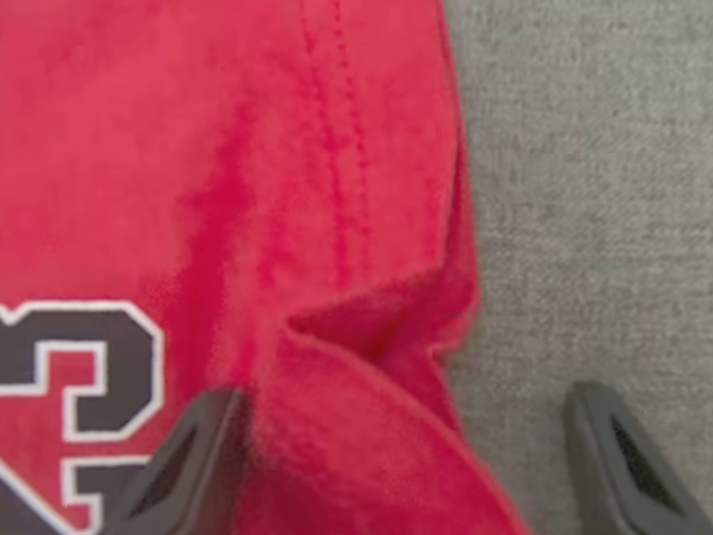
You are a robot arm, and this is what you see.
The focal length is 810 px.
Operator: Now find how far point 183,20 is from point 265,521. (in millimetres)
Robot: Somewhere around 75 millimetres.
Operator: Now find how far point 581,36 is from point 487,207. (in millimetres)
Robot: Somewhere around 30 millimetres.
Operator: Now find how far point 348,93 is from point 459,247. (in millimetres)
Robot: Somewhere around 28 millimetres.
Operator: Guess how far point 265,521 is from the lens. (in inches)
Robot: The camera is 3.6 inches from point 265,521.
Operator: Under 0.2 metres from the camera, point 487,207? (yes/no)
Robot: yes
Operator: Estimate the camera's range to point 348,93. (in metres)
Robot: 0.116 metres from the camera.
